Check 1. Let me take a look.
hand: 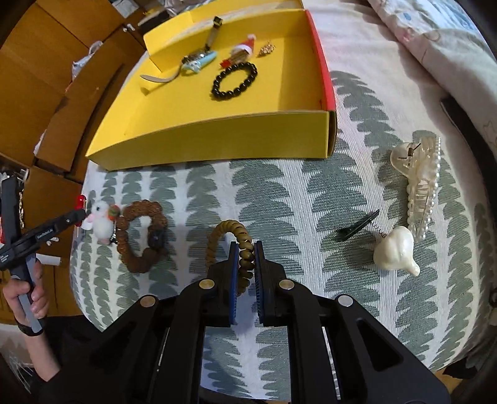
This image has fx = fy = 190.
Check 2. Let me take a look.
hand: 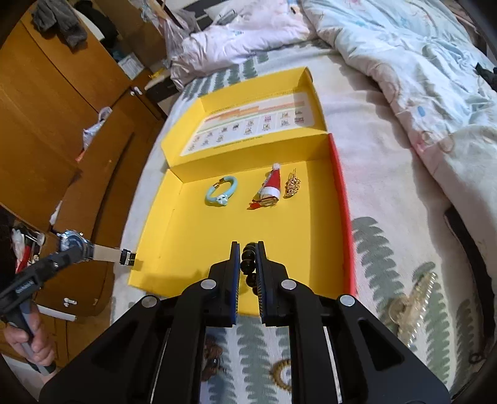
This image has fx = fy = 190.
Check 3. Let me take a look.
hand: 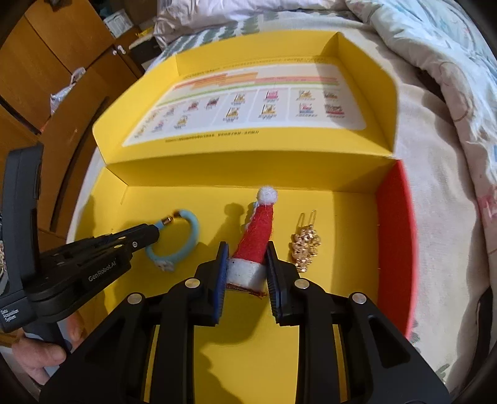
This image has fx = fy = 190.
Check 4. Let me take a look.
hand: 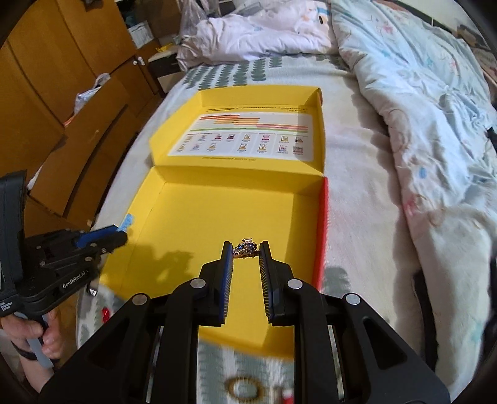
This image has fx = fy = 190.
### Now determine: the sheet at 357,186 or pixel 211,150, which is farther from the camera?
pixel 211,150

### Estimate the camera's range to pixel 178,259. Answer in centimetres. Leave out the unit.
29.0

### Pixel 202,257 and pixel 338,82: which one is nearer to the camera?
pixel 202,257

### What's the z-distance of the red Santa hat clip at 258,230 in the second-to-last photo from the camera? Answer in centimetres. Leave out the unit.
11.6

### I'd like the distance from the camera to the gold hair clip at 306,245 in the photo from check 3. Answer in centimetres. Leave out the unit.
14.3

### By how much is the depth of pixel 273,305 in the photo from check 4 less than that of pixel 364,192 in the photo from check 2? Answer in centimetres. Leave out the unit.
17.6

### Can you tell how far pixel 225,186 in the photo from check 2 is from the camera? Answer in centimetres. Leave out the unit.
36.0

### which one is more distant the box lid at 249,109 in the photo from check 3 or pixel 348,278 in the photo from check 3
box lid at 249,109 in the photo from check 3

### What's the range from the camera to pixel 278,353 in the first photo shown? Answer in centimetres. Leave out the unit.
12.9

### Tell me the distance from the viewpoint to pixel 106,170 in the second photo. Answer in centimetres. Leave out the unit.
83.9

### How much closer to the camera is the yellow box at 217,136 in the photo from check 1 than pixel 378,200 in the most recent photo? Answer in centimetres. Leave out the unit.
13.1

